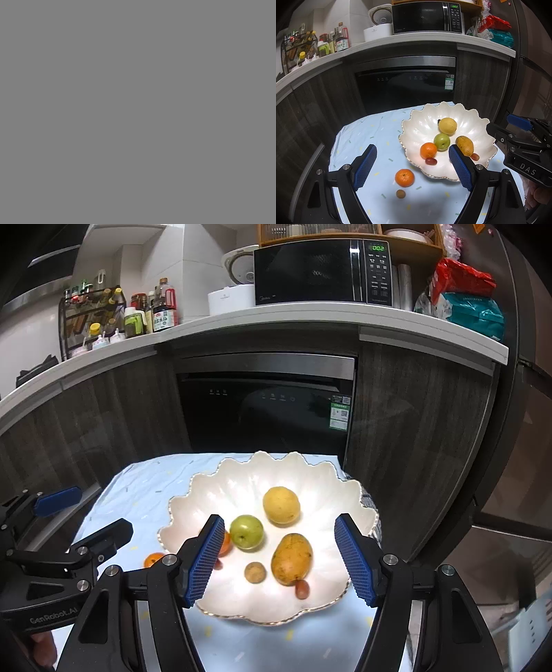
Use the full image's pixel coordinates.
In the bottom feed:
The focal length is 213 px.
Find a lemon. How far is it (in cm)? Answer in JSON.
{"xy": [281, 505], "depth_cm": 29.1}
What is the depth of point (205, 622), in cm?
19.3
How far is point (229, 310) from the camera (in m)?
0.662
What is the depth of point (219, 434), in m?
0.694
